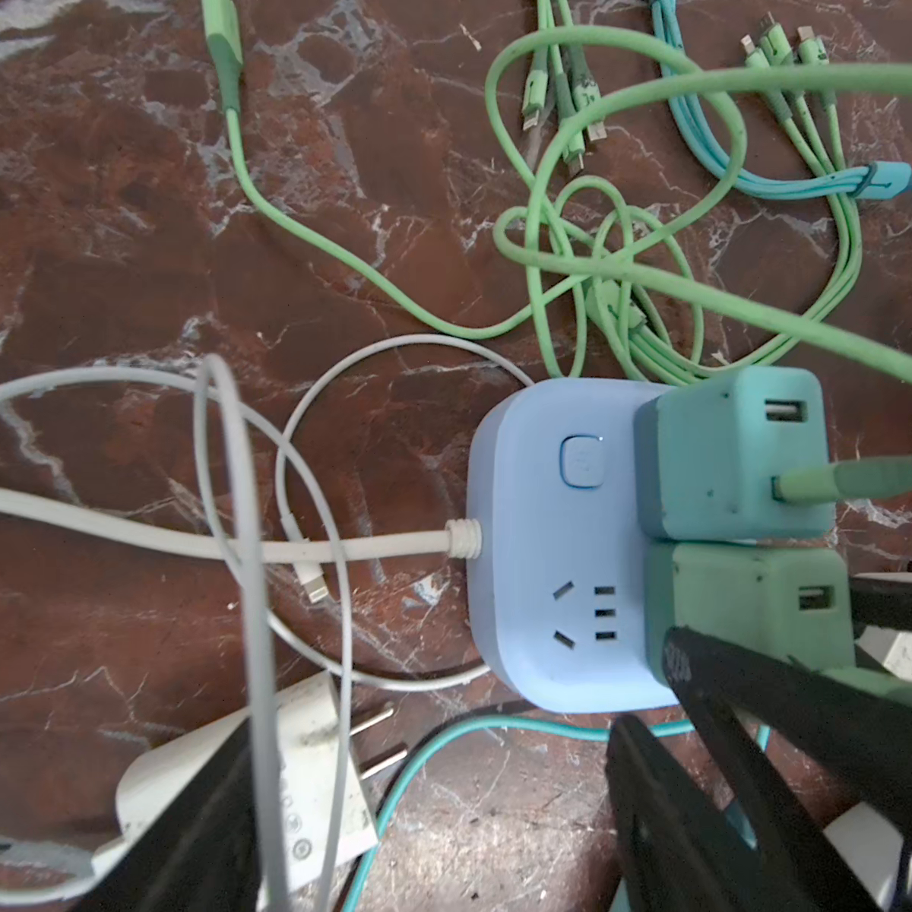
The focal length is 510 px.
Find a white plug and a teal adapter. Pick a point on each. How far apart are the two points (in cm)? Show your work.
White plug: pixel (169, 764), depth ≈ 13.9 cm
Teal adapter: pixel (737, 429), depth ≈ 12.5 cm
Gap across the image ≈ 16.9 cm
Depth gap = 13.9 - 12.5 = 1.4 cm
Straight-line distance = √(gap across the image² + depth gap²) = √(16.9² + 1.4²) = 17.0 cm
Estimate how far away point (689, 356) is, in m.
0.215
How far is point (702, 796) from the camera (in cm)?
7.2
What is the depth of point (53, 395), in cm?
16.0
